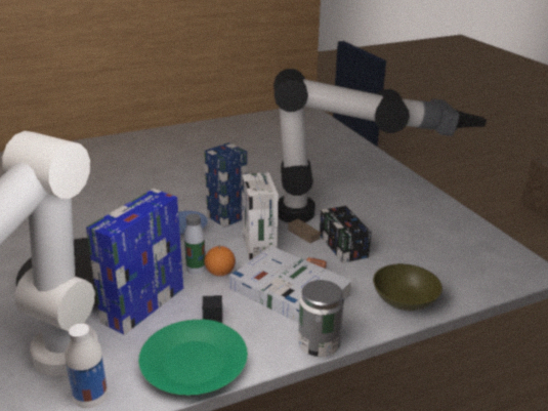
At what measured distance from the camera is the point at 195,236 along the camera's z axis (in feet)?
4.26

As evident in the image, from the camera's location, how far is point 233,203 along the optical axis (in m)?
1.50

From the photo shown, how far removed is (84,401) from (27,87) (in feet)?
3.71

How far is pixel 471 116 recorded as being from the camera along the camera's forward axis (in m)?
1.46

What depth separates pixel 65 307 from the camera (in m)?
1.01

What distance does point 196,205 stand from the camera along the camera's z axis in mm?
1608

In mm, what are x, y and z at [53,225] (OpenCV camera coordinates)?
(-345, 32, 977)

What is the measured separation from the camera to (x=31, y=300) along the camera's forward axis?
102.4 cm

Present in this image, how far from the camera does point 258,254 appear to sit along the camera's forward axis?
1353 mm

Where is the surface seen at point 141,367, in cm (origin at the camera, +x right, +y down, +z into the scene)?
(-22.6, 27.7, 106.9)

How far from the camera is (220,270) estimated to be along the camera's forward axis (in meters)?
1.31

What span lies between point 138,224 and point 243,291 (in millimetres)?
278

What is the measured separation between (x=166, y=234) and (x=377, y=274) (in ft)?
1.43

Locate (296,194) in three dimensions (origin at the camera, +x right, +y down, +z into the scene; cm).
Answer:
(5.4, -2.7, 150.0)

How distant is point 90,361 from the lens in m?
0.97

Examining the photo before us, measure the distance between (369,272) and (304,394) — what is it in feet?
3.57
